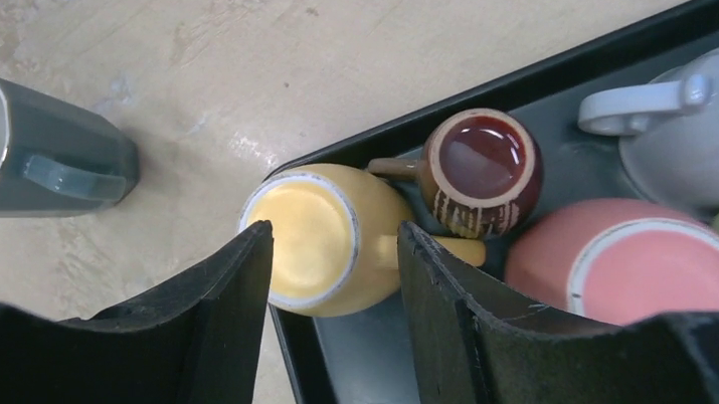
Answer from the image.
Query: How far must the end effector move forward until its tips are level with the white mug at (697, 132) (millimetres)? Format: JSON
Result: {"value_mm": 57}
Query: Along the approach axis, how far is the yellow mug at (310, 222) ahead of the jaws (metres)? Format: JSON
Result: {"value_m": 0.027}
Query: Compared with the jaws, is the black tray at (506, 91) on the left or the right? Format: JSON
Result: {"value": "right"}
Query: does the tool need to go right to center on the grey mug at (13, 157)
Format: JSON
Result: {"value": false}
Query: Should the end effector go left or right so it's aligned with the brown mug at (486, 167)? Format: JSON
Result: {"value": "right"}
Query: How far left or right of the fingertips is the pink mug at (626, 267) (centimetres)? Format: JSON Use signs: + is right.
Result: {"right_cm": 10.0}
